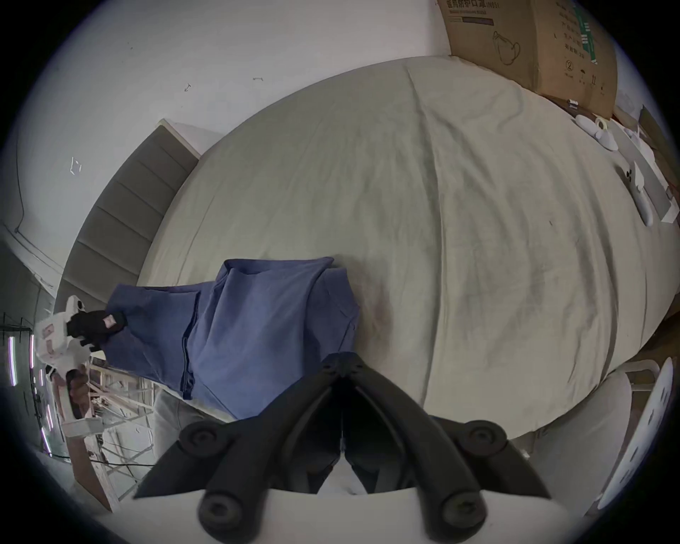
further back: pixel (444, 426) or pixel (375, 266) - Pixel (375, 266).
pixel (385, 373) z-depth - 14.5 centimeters.
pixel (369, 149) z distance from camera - 26.4 centimeters.
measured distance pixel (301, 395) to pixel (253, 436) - 2.5 centimeters.
